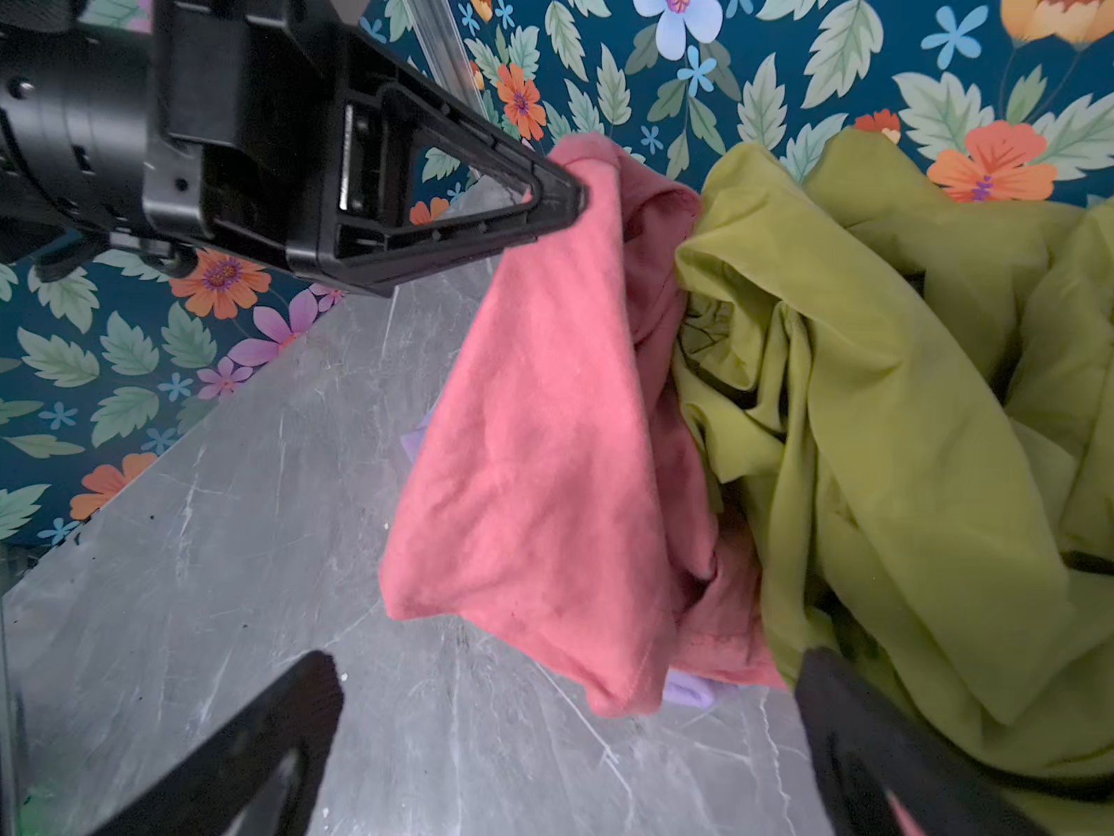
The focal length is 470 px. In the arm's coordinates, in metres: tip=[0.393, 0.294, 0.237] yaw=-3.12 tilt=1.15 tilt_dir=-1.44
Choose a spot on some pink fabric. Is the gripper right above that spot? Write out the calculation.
Pink fabric: at (556, 524)
Where the gripper would land: (657, 753)
Error right in the image ≈ -0.013 m
Error up in the image ≈ 0.054 m
Image right, in the arm's axes = (cos(yaw), sin(yaw)) = (cos(-3.12), sin(-3.12)) = (-1.000, -0.022)
Image up, in the arm's axes = (-sin(yaw), cos(yaw)) = (0.022, -1.000)
Move = error right × image right + error up × image up = -0.013 × (-1.000, -0.022) + 0.054 × (0.022, -1.000) = (0.014, -0.054) m
New position = tip + move = (0.393, 0.294) + (0.014, -0.054) = (0.407, 0.240) m
Length of the move = √(0.014² + (-0.054)²) = 0.056 m
Lined up (within 0.02 m)? 0.056 ≥ 0.02, so no
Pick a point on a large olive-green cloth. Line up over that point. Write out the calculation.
Large olive-green cloth: at (941, 442)
Where the gripper would land: (657, 753)
Error right in the image ≈ 0.114 m
Error up in the image ≈ 0.064 m
Image right, in the arm's axes = (cos(yaw), sin(yaw)) = (cos(-3.12), sin(-3.12)) = (-1.000, -0.022)
Image up, in the arm's axes = (-sin(yaw), cos(yaw)) = (0.022, -1.000)
Move = error right × image right + error up × image up = 0.114 × (-1.000, -0.022) + 0.064 × (0.022, -1.000) = (-0.113, -0.067) m
New position = tip + move = (0.393, 0.294) + (-0.113, -0.067) = (0.280, 0.227) m
Length of the move = √((-0.113)² + (-0.067)²) = 0.131 m
Lined up before the move (within 0.02 m)? 0.131 ≥ 0.02, so no
